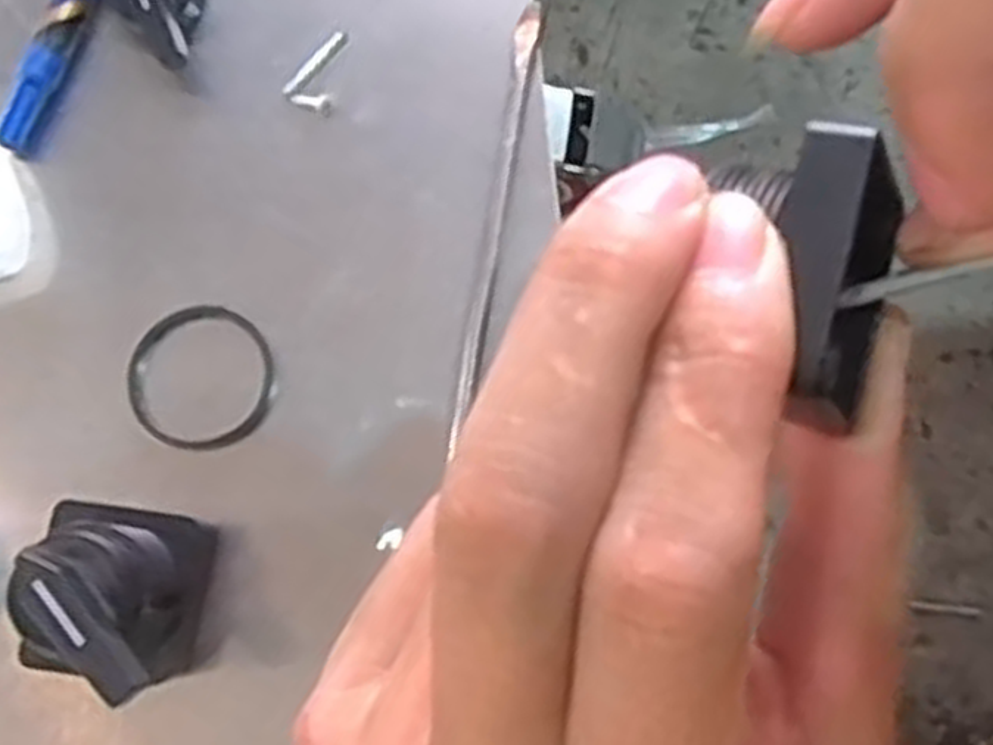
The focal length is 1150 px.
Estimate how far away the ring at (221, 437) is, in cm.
27.4
